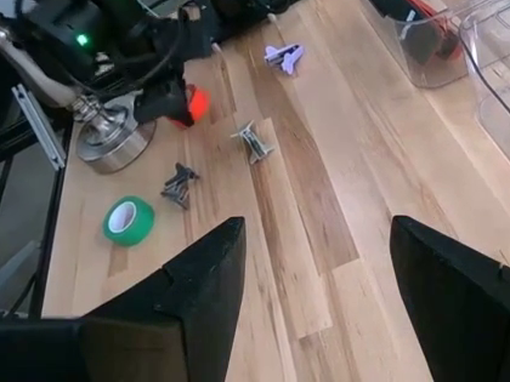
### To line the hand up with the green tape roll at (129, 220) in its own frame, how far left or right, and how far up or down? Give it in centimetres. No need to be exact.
Left 21 cm and down 19 cm

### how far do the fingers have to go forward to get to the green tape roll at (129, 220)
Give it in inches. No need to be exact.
Roughly 14 in

